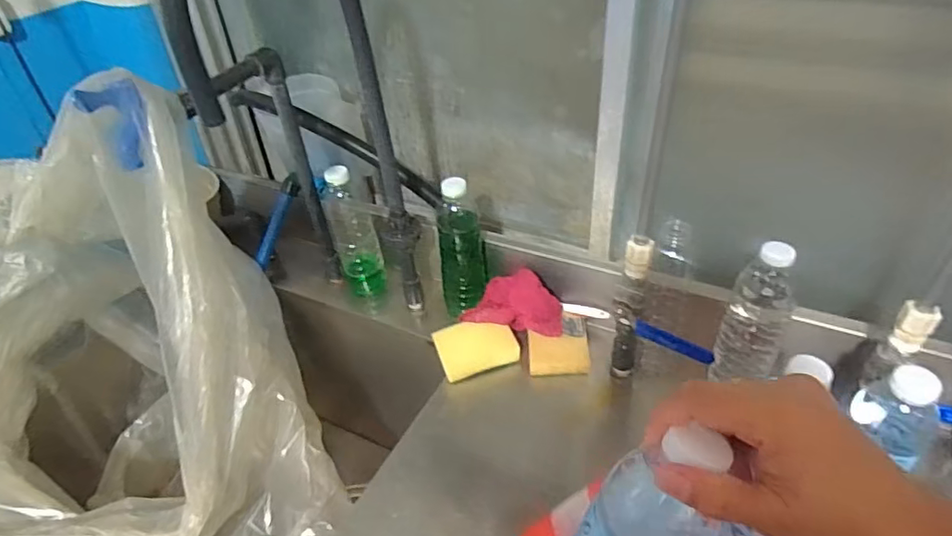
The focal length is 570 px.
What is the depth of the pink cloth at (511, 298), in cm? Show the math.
Opposite edges: (460, 315), (562, 333)
Physical span ≈ 14.1 cm
Apparent span = √((562 - 460)² + (333 - 315)²) = 104 px
Distance from the camera = focal length × physical span / apparent span = 570 × 14.1 / 104 = 77.3 cm
